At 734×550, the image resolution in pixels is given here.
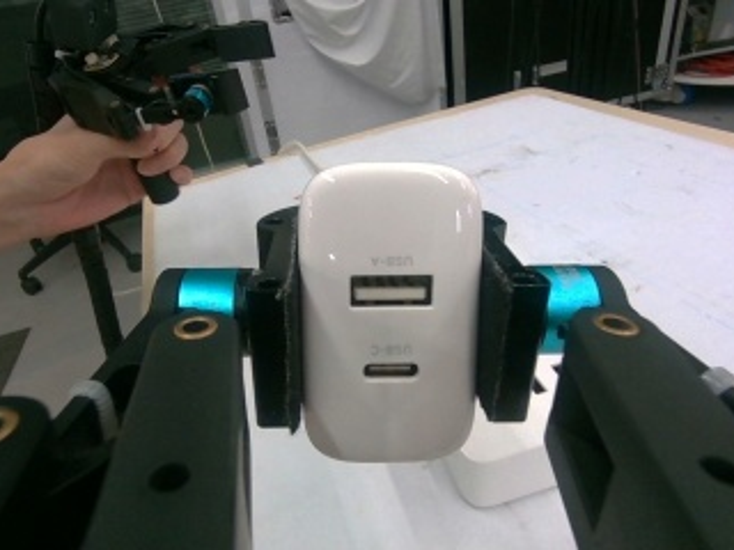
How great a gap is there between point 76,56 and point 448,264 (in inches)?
11.87

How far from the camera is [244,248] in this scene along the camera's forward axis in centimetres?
42.2

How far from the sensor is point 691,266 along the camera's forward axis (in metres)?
0.318

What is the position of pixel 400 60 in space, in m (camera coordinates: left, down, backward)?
(-0.117, -0.775, -1.805)

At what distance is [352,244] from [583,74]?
159.4cm

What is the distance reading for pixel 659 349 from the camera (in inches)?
2.84

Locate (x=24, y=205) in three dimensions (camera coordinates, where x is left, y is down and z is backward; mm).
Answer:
(227, -46, -315)

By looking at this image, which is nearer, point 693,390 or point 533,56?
point 693,390

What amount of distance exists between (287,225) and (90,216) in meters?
0.306

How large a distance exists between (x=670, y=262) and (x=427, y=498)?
0.742 feet

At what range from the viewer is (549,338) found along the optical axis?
91 mm

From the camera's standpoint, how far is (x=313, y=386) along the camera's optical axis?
0.318 ft

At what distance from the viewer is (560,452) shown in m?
0.079

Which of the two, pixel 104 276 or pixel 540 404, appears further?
pixel 104 276

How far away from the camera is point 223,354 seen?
68 millimetres

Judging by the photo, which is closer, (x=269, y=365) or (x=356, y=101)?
(x=269, y=365)

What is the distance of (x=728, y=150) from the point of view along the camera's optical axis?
44.9cm
